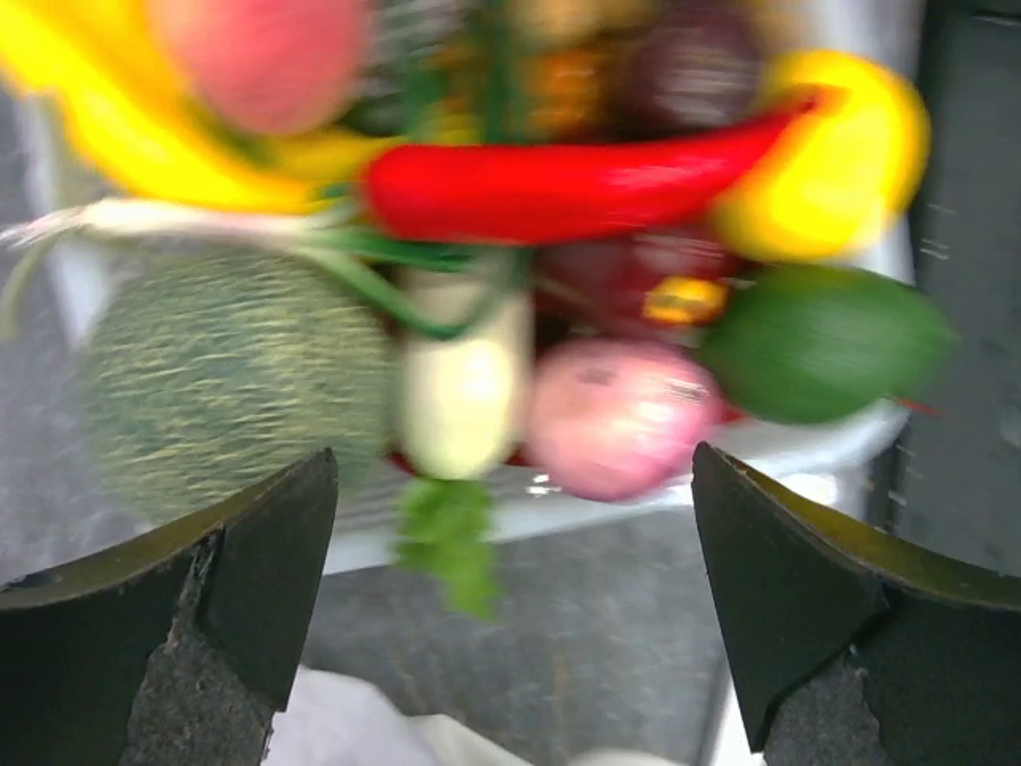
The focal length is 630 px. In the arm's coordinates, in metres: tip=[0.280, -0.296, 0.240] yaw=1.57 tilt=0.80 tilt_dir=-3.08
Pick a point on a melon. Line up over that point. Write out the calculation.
Melon: at (228, 366)
Where the gripper would land: (532, 411)
Offset right in the image ≈ -0.098 m
Offset up in the image ≈ 0.021 m
Image right, in the arm's axes = (cos(yaw), sin(yaw)) = (cos(1.57), sin(1.57)) = (0.001, 1.000)
Image up, in the arm's axes = (-sin(yaw), cos(yaw)) = (-1.000, 0.001)
Move = offset right × image right + offset up × image up = -0.098 × (0.001, 1.000) + 0.021 × (-1.000, 0.001) = (-0.021, -0.098) m
Goal = tip + move = (0.280, -0.296) + (-0.021, -0.098) = (0.259, -0.394) m
Length of the move = √((-0.021)² + (-0.098)²) = 0.100 m
Lined up to begin with (within 0.02 m)? 0.100 ≥ 0.02, so no
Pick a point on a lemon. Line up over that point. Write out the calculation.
Lemon: at (846, 168)
Where the gripper would land: (532, 411)
Offset right in the image ≈ 0.113 m
Offset up in the image ≈ 0.089 m
Image right, in the arm's axes = (cos(yaw), sin(yaw)) = (cos(1.57), sin(1.57)) = (0.001, 1.000)
Image up, in the arm's axes = (-sin(yaw), cos(yaw)) = (-1.000, 0.001)
Move = offset right × image right + offset up × image up = 0.113 × (0.001, 1.000) + 0.089 × (-1.000, 0.001) = (-0.089, 0.113) m
Goal = tip + move = (0.280, -0.296) + (-0.089, 0.113) = (0.191, -0.183) m
Length of the move = √((-0.089)² + 0.113²) = 0.144 m
Lined up to begin with (within 0.02 m)? 0.144 ≥ 0.02, so no
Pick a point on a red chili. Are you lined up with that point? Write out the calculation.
Red chili: at (476, 195)
Where the gripper would land: (532, 411)
Offset right in the image ≈ -0.015 m
Offset up in the image ≈ 0.074 m
Image right, in the arm's axes = (cos(yaw), sin(yaw)) = (cos(1.57), sin(1.57)) = (0.001, 1.000)
Image up, in the arm's axes = (-sin(yaw), cos(yaw)) = (-1.000, 0.001)
Move = offset right × image right + offset up × image up = -0.015 × (0.001, 1.000) + 0.074 × (-1.000, 0.001) = (-0.074, -0.015) m
Goal = tip + move = (0.280, -0.296) + (-0.074, -0.015) = (0.206, -0.311) m
Length of the move = √((-0.074)² + (-0.015)²) = 0.076 m
Lined up (within 0.02 m)? 0.076 ≥ 0.02, so no
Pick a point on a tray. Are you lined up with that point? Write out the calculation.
Tray: at (800, 455)
Where the gripper would land: (532, 411)
Offset right in the image ≈ 0.116 m
Offset up in the image ≈ -0.023 m
Image right, in the arm's axes = (cos(yaw), sin(yaw)) = (cos(1.57), sin(1.57)) = (0.001, 1.000)
Image up, in the arm's axes = (-sin(yaw), cos(yaw)) = (-1.000, 0.001)
Move = offset right × image right + offset up × image up = 0.116 × (0.001, 1.000) + (-0.023) × (-1.000, 0.001) = (0.023, 0.116) m
Goal = tip + move = (0.280, -0.296) + (0.023, 0.116) = (0.303, -0.180) m
Length of the move = √(0.023² + 0.116²) = 0.118 m
Lined up (within 0.02 m)? 0.118 ≥ 0.02, so no
